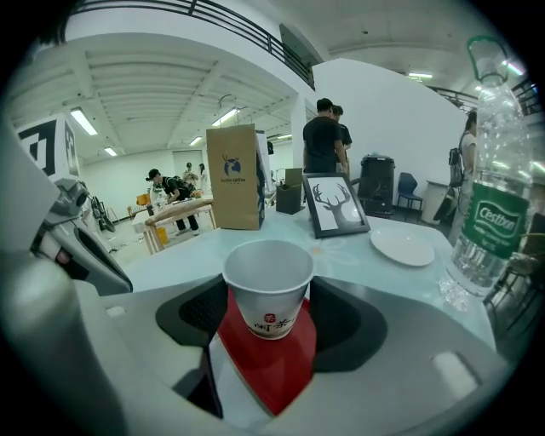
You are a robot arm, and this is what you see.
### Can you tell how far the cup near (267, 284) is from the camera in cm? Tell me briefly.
The cup near (267, 284) sits about 11.4 cm away.

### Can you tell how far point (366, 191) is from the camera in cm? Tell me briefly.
Point (366, 191) sits about 174.0 cm away.

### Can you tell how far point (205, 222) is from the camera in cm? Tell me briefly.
Point (205, 222) sits about 289.1 cm away.

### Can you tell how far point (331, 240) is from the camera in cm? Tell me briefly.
Point (331, 240) sits about 27.6 cm away.

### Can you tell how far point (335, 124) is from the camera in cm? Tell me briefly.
Point (335, 124) sits about 113.4 cm away.

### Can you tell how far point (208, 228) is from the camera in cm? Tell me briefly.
Point (208, 228) sits about 258.9 cm away.

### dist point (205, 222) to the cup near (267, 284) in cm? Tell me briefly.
roughly 318.7 cm

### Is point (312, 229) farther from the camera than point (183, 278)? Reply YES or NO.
YES

